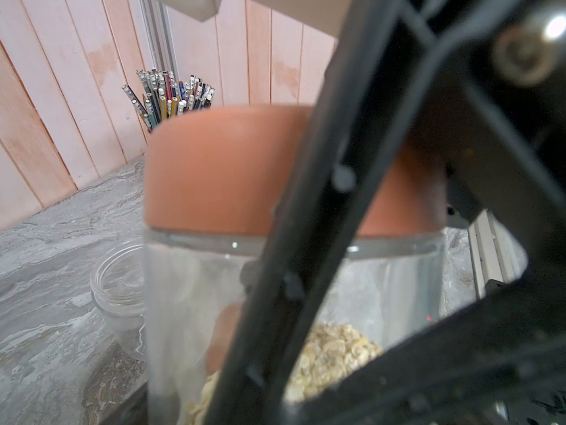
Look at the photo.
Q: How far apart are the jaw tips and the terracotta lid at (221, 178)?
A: 0.076 m
